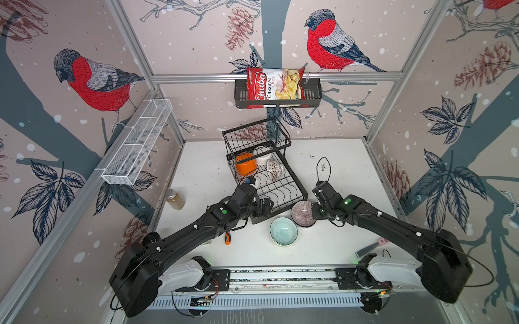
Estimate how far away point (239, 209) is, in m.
0.609
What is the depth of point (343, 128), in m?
1.220
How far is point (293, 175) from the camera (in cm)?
99.6
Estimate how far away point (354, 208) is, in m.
0.575
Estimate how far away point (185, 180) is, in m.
1.053
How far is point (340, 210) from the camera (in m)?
0.599
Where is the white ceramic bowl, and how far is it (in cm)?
(264, 159), 104.9 cm
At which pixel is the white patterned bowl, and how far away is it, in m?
(275, 169), 0.952 m
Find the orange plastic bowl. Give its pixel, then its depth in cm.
(245, 164), 99.3 cm
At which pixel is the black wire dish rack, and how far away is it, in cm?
(255, 155), 82.5 cm
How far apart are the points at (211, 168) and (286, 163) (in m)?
0.422
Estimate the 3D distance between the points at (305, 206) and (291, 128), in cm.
52.5
